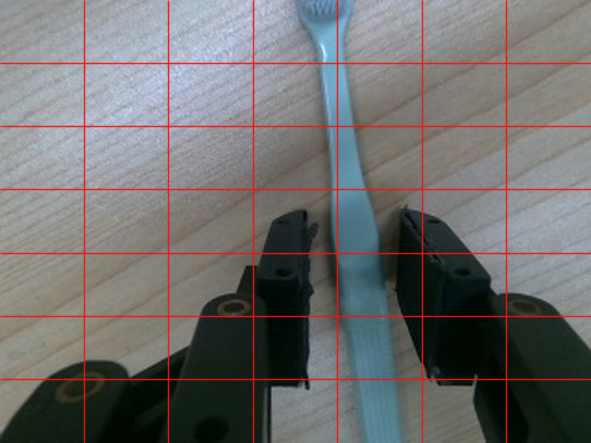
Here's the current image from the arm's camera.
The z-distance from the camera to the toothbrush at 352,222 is 0.097 metres.
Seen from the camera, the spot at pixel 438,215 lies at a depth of 0.105 metres.
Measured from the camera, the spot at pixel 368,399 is 0.117 metres away.
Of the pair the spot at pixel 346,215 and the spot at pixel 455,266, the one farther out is the spot at pixel 346,215.
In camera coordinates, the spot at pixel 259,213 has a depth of 0.106 metres.
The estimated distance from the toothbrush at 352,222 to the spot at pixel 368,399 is 0.056 metres.
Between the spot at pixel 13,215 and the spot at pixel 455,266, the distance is 0.110 metres.
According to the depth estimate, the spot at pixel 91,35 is 0.094 metres from the camera.
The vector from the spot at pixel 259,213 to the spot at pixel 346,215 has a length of 0.023 metres.
